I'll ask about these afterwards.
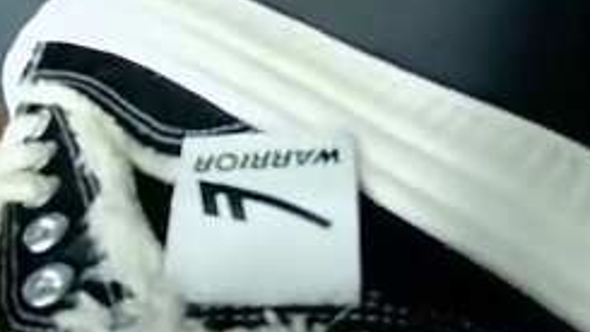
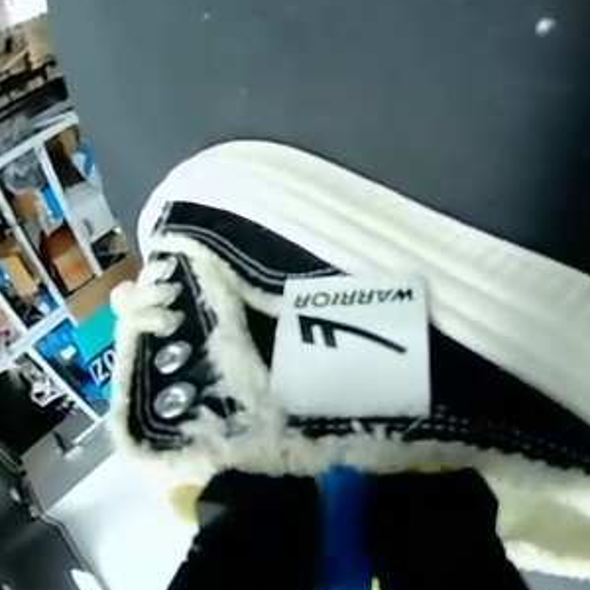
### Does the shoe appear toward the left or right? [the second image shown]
Right

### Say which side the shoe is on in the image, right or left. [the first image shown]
Right

